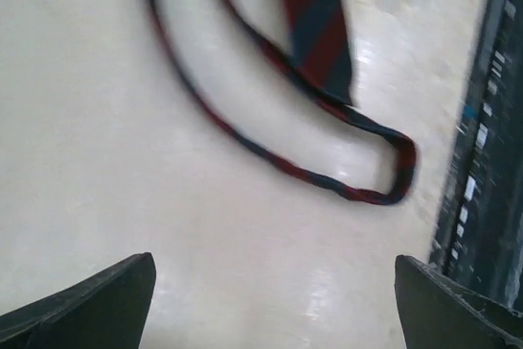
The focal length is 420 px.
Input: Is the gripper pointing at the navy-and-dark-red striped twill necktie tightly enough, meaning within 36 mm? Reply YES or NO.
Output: NO
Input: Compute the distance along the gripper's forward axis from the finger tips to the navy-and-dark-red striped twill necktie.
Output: 202 mm
